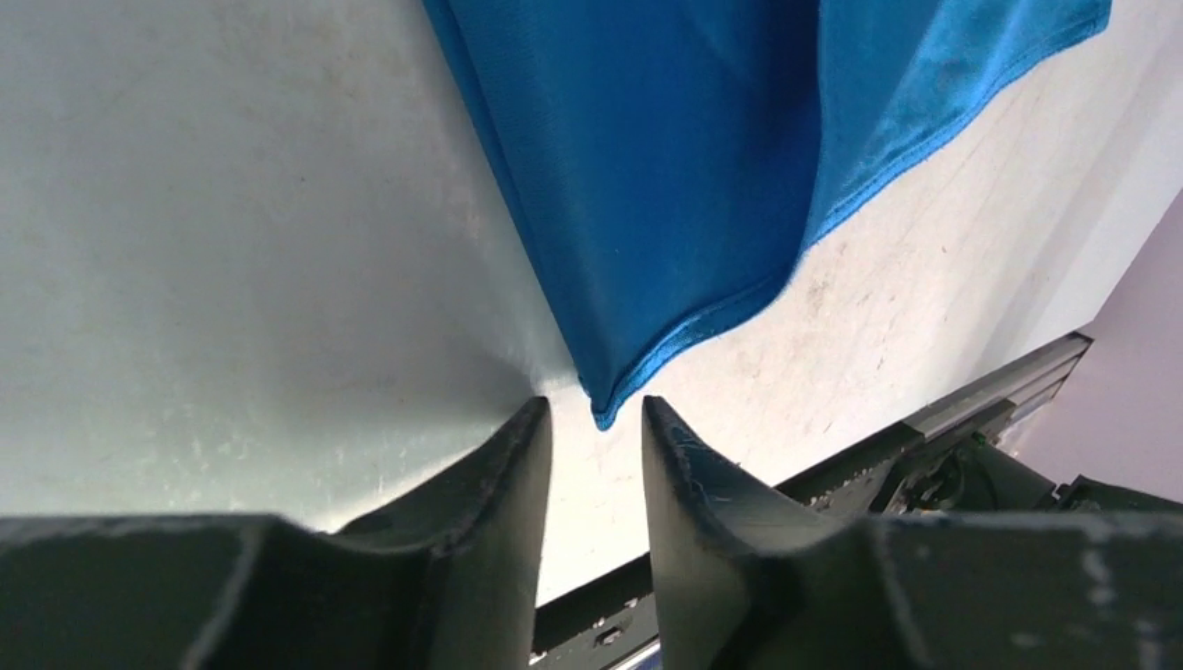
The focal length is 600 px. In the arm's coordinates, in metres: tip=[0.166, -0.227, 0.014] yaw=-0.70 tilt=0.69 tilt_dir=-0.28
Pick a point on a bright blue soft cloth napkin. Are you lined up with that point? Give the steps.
Bright blue soft cloth napkin: pixel (696, 124)
Going straight down, the gripper lands at: (583, 404)
Offset right in the image: about 0.034 m
Offset up in the image: about 0.063 m
Image right, in the arm's axes = (cos(yaw), sin(yaw)) = (cos(-0.70), sin(-0.70)) = (0.765, -0.644)
Image up, in the arm's axes = (-sin(yaw), cos(yaw)) = (0.644, 0.765)
Move = offset right * image right + offset up * image up = 0.034 * (0.765, -0.644) + 0.063 * (0.644, 0.765) = (0.067, 0.026) m
Target = tip + move = (0.166, -0.227) + (0.067, 0.026) = (0.233, -0.201) m
Distance to move = sqrt(0.067^2 + 0.026^2) = 0.072 m
Lined up (within 0.02 m)? 0.072 >= 0.02, so no
